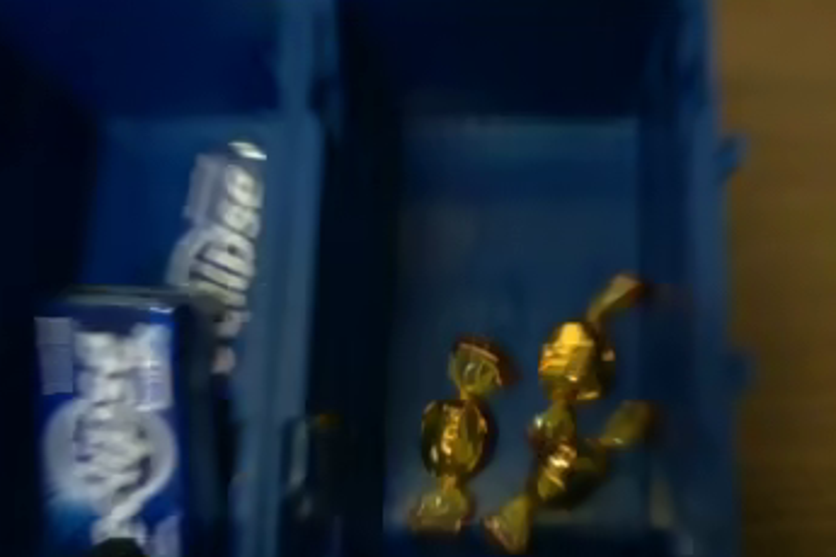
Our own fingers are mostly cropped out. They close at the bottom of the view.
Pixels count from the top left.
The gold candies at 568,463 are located fourteen centimetres from the end effector's fingertips.
